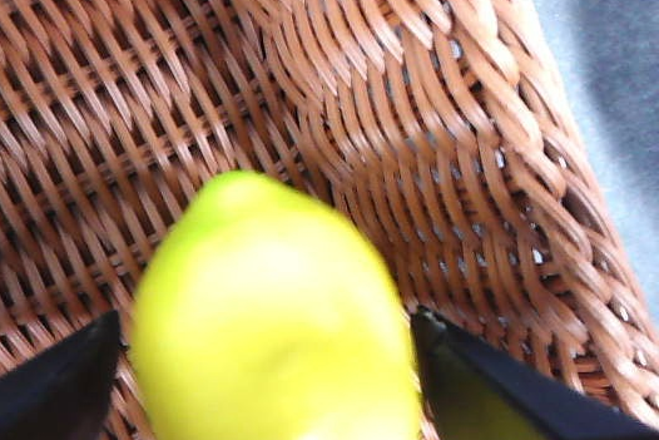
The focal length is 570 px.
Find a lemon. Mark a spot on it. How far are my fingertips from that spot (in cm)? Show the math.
Where the fingertips would meet: at (267, 327), depth ≈ 13.3 cm
Lemon: at (276, 349), depth ≈ 9.7 cm
Forward = object depth − fingertip depth = 9.7 − 13.3 = -3.6 cm
Right of the fingertips ≈ 0.2 cm
Down from the fingertips ≈ -0.4 cm
Total distance = √(forward² + right² + down²) = √((-3.6)² + 0.2² + (-0.4)²) = 3.6 cm
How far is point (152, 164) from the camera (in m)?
0.147
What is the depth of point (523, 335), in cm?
12.7
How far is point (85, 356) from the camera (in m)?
0.109
